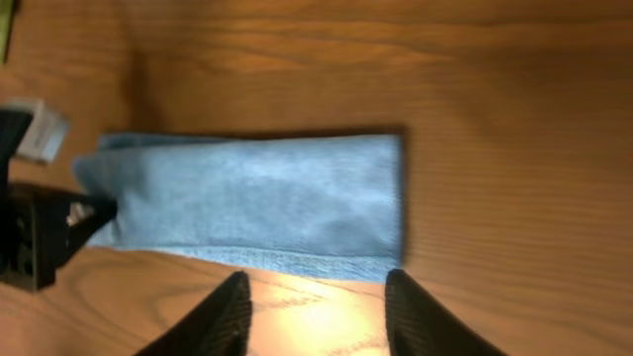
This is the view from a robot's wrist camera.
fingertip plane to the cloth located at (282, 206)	0.15 m
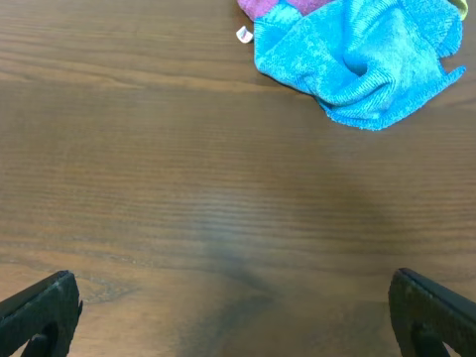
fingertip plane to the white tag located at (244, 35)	0.31 m
